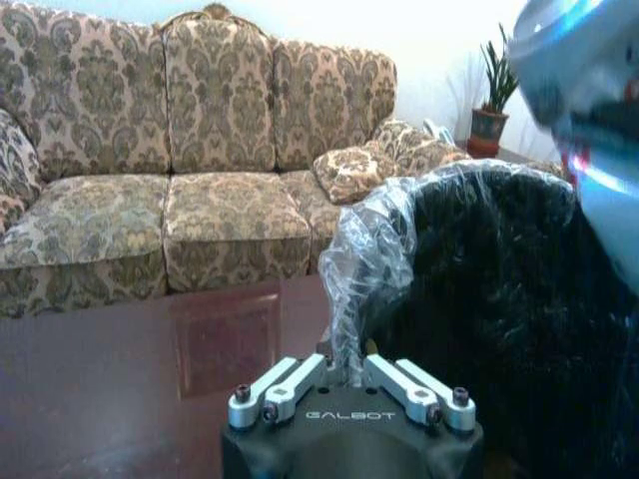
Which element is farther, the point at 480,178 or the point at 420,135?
the point at 420,135

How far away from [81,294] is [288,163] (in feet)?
3.62

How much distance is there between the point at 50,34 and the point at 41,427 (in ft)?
4.64

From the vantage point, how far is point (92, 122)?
149.1 centimetres

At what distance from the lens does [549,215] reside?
0.809ft

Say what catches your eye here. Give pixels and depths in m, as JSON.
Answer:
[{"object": "bin", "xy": [498, 300], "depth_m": 0.264}]

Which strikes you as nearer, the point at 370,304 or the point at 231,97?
the point at 370,304

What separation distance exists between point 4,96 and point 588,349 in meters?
1.97

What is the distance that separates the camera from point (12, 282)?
1027 millimetres

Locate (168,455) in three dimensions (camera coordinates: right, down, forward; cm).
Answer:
(-26.0, 27.0, 53.7)

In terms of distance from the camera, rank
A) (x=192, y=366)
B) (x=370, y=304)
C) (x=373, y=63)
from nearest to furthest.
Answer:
(x=370, y=304) → (x=192, y=366) → (x=373, y=63)

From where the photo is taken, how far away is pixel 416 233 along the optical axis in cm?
24.9

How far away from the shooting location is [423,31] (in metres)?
2.36

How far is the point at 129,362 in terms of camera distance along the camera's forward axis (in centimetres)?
67.5

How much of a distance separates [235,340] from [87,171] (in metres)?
1.24

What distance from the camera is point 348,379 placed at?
185 millimetres

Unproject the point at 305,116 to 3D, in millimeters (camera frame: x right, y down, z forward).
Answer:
(-107, -534, 1857)

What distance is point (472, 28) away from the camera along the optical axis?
2.50 meters
